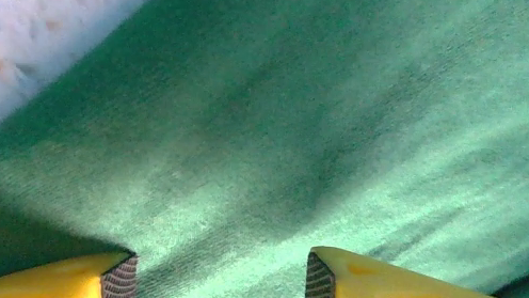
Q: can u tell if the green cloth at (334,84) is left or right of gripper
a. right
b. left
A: a
